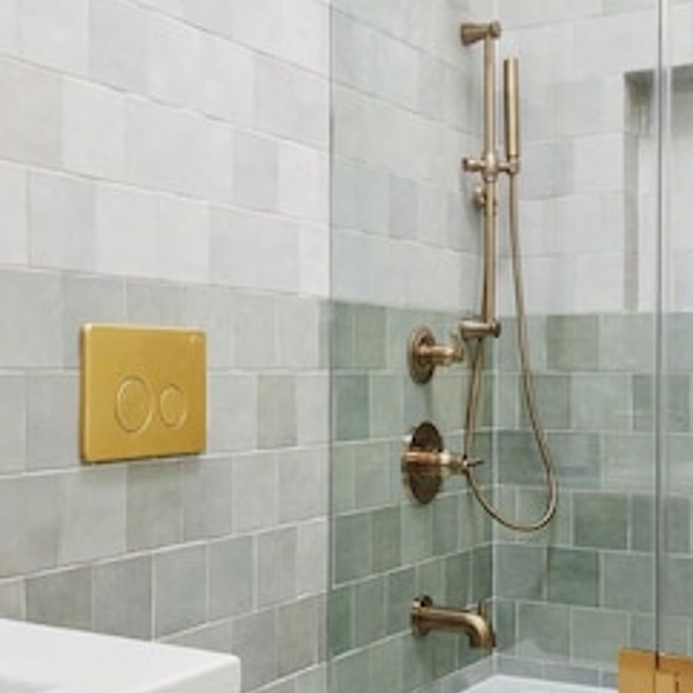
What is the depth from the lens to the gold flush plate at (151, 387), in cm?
175.2
